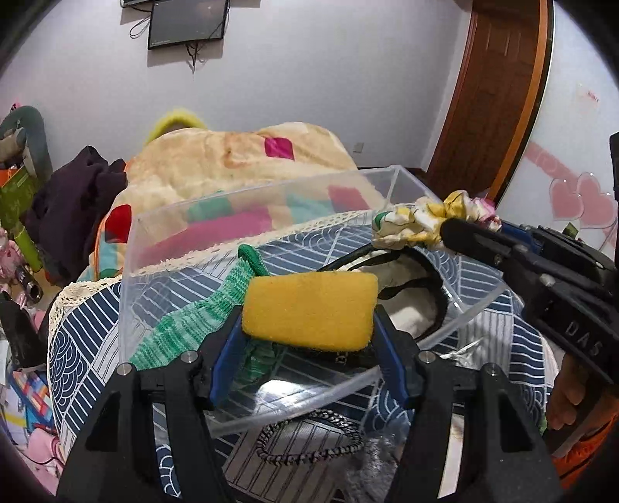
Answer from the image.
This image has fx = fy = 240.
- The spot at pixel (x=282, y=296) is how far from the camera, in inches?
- Somewhere near 4.2 inches.
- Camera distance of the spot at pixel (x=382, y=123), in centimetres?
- The camera is 161.6 centimetres from the spot at pixel (x=382, y=123).
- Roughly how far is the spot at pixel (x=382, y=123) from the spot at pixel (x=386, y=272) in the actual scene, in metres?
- They're about 1.832 metres apart.
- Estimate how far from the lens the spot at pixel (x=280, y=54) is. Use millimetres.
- Estimated at 1002 millimetres.
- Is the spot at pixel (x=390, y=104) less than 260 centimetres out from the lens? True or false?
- true
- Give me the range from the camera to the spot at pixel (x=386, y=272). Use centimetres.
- 17.6 centimetres.
